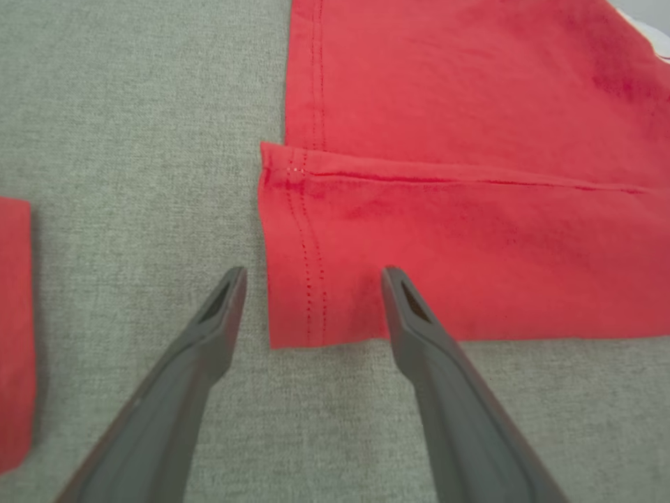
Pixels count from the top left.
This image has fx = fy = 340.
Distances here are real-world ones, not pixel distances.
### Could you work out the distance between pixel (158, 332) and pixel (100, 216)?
approximately 4.9 centimeters

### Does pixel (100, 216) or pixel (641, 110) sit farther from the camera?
pixel (641, 110)

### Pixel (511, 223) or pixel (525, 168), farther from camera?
pixel (525, 168)

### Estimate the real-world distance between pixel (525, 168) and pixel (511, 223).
approximately 4.7 centimeters

